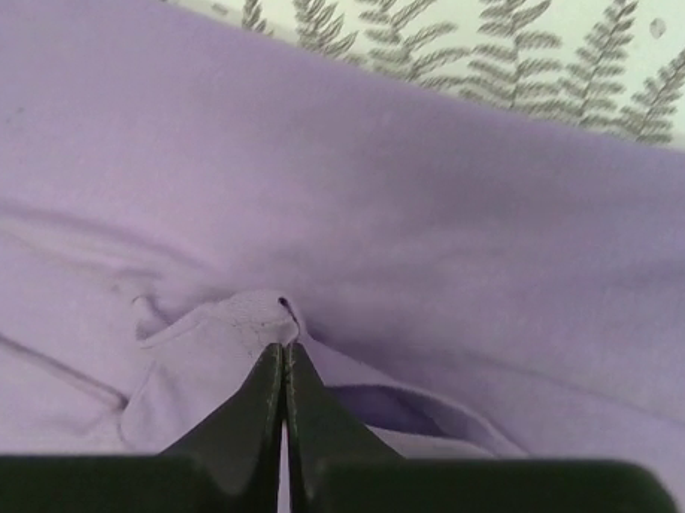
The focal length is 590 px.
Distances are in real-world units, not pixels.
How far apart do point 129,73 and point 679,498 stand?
211 mm

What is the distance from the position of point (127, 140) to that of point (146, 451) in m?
0.112

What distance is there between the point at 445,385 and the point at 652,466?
0.059m

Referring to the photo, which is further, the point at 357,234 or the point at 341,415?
the point at 357,234

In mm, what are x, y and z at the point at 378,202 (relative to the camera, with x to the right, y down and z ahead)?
(10, -16, 177)

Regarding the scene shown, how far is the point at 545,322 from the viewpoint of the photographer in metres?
0.168

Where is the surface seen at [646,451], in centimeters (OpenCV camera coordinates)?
(8.4, 5.4, 16.6)

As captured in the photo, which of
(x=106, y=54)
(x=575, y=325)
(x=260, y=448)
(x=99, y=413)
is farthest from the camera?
(x=99, y=413)

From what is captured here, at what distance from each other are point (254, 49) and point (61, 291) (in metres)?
0.118

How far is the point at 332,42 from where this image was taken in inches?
7.02

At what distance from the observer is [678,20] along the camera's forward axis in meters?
0.155

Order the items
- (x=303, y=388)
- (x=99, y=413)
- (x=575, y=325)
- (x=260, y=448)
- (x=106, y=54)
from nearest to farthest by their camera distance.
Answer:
(x=260, y=448) → (x=303, y=388) → (x=575, y=325) → (x=106, y=54) → (x=99, y=413)

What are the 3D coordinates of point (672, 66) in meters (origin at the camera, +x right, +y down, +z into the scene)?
(0.083, -0.048, 0.157)

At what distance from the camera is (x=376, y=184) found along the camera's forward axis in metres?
0.177

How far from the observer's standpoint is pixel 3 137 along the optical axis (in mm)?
212

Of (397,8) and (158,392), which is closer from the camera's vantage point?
(397,8)

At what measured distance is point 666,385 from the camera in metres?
0.161

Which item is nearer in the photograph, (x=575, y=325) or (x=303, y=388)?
(x=303, y=388)

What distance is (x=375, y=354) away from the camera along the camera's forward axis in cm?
18.4

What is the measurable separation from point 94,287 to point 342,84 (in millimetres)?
118

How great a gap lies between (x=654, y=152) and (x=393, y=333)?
0.277ft

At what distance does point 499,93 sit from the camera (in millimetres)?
169

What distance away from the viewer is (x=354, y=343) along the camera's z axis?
0.609ft
